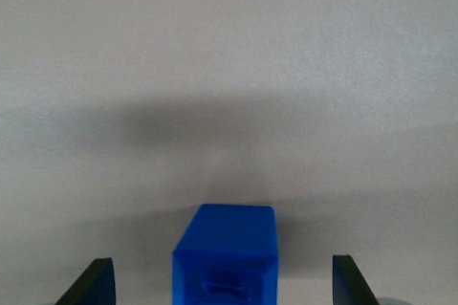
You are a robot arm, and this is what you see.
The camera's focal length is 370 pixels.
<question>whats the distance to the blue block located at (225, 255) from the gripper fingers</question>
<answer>0.3 centimetres.</answer>
